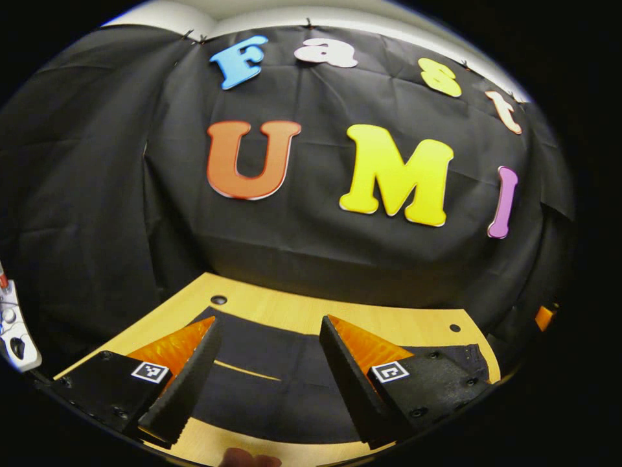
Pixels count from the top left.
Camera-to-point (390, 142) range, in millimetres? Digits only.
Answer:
494
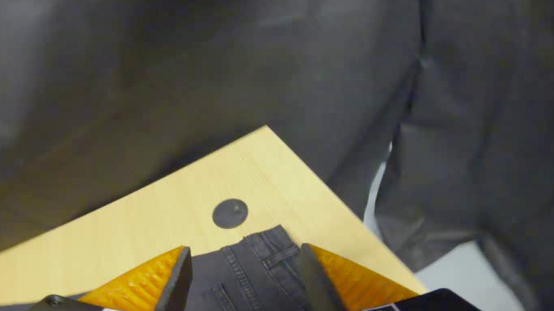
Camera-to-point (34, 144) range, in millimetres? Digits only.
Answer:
245
